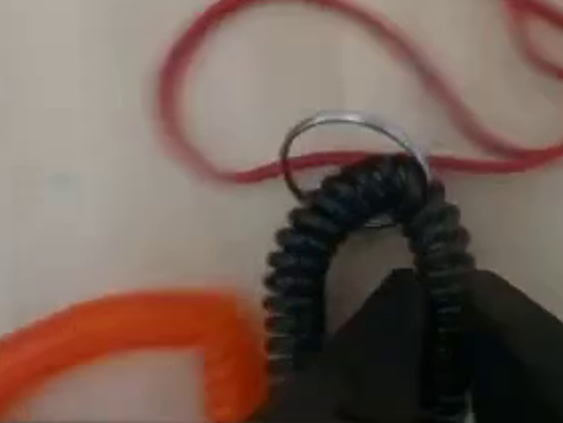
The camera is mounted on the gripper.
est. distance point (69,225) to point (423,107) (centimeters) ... 6.7
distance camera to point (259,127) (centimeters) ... 11.8
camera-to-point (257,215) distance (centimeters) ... 11.7
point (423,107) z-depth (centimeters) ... 11.2
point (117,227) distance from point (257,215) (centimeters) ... 2.5
